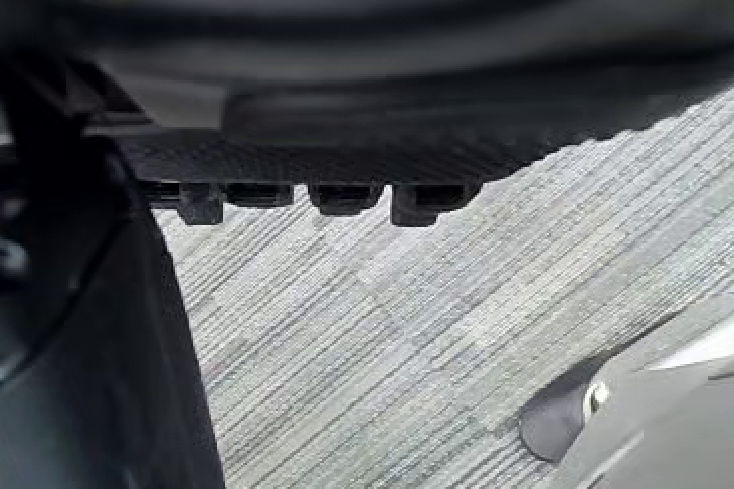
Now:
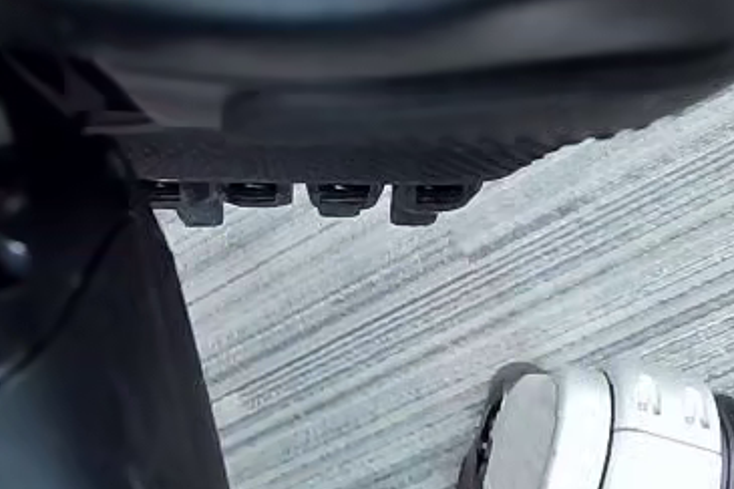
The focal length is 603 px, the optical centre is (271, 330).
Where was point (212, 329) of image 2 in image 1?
out of view
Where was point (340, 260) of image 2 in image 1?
[355, 457]
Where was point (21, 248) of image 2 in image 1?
on the gripper
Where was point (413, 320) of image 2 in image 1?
out of view
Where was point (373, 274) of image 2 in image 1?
[395, 468]
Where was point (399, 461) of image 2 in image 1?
out of view
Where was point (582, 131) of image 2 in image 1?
on the gripper
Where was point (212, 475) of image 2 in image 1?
on the gripper
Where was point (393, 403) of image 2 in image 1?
out of view
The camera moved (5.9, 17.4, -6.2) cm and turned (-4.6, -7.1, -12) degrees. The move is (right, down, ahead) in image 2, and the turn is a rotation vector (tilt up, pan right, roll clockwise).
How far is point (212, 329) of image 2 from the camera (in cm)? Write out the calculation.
In image 1: out of view, so can't triangulate
Depth by eye ≈ 69.6 cm
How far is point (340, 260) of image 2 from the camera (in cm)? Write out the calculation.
In image 1: (355, 457)
Lens distortion: small
Corrected for the turn = (355, 457) rotated by (4.6, 7.1, 12) degrees = (407, 432)
Parallax in y = 432 - 260 = 172 px
Pixels from centre = 432 - 330 = 102 px
Depth = (focal length * move down - pixels from centre * move ahead) / parallax = (603 * 17.4 - 102 * (-6.2)) / 172 = (10492.2 - (-632.4)) / 172 = 11124.6 / 172 = 64.7 cm
